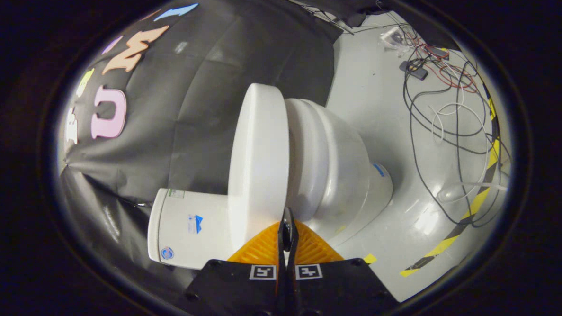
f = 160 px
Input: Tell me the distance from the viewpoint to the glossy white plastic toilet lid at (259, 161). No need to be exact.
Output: The distance between the lens and the glossy white plastic toilet lid at (259, 161) is 13 cm.
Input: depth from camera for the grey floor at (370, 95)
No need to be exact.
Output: Measured from the camera, the grey floor at (370, 95) is 54 cm away.
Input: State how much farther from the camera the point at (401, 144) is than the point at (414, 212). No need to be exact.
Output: The camera's distance to the point at (401, 144) is greater than its distance to the point at (414, 212) by 11 cm.
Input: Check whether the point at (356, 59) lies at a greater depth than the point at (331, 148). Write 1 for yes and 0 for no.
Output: 1
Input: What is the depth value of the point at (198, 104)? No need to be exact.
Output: The scene depth at the point at (198, 104) is 56 cm.
